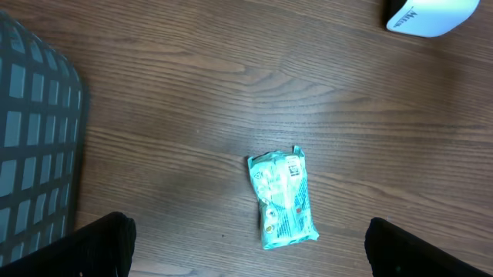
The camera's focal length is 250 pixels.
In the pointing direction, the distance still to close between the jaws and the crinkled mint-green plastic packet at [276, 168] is 200 mm.
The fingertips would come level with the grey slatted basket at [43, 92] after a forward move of 139 mm.
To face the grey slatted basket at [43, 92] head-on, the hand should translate 176 mm to the left and 14 mm up.
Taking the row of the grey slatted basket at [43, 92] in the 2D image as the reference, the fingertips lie below it.
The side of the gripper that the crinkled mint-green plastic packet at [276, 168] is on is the right.
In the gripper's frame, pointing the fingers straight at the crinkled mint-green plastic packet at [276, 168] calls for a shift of 37 mm to the right and 103 mm down.
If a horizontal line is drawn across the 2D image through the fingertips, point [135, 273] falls below it.
